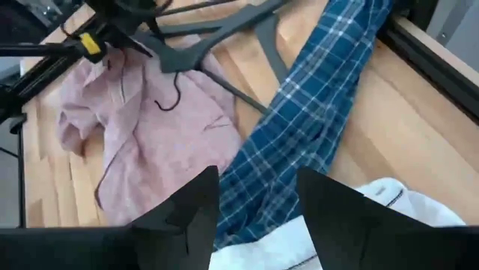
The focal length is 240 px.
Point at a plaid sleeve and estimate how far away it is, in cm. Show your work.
Position in the image: (300, 135)
Edge pixels: (271, 105), (337, 145)
Apparent size = sqrt((337 - 271)**2 + (145 - 105)**2) = 77 px
Real size ~ 10.0 cm
Depth = focal length * real size / apparent size = 240 * 10.0 / 77 = 31.2 cm
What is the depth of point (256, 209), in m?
0.268
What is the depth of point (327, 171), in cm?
27.9
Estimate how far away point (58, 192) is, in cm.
49.1
